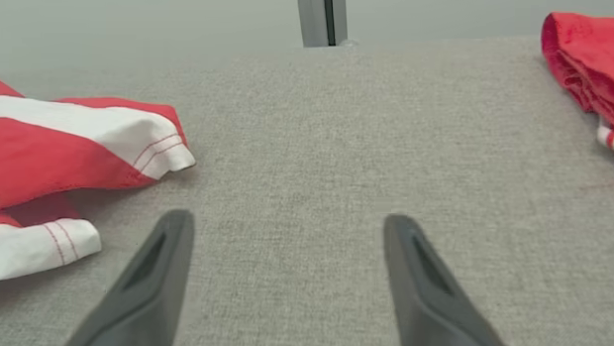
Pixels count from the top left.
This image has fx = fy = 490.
1. Find the depth of the spot at pixel 383,183.
23.1 centimetres
2. How far is the spot at pixel 507,59 from me, looking through this camera?
33.7 centimetres
3. Find the distance between the spot at pixel 272,124 and the camera.
28.9 centimetres
4. Work out how much farther the spot at pixel 358,40 lies from the camera than the spot at pixel 250,190 does.
45.5 centimetres
5. Is the distance from the camera to the spot at pixel 369,24 smaller than the distance from the camera to the spot at pixel 548,31?
no
6. Next, the distance between the spot at pixel 272,124 and the spot at pixel 383,183.
8.8 centimetres
